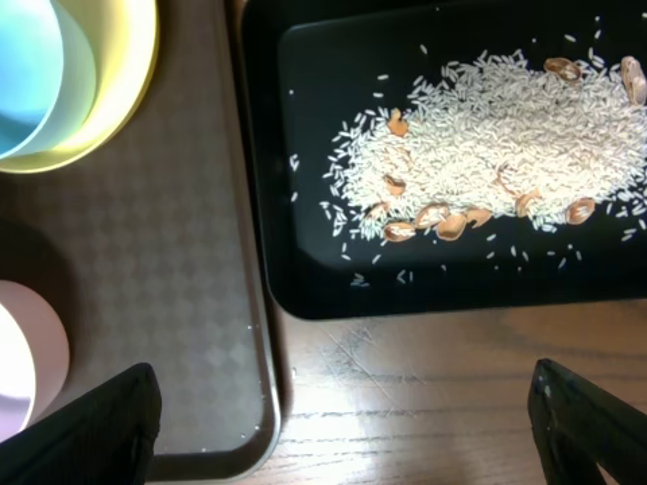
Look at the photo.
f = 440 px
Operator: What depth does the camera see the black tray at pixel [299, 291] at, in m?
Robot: 0.276
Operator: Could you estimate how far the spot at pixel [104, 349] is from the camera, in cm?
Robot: 31.1
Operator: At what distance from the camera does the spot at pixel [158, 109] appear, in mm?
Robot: 289
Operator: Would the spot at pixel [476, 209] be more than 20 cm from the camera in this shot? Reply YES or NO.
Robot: YES.
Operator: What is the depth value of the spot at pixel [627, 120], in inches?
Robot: 9.7
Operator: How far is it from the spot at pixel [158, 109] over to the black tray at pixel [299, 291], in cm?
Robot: 15.1
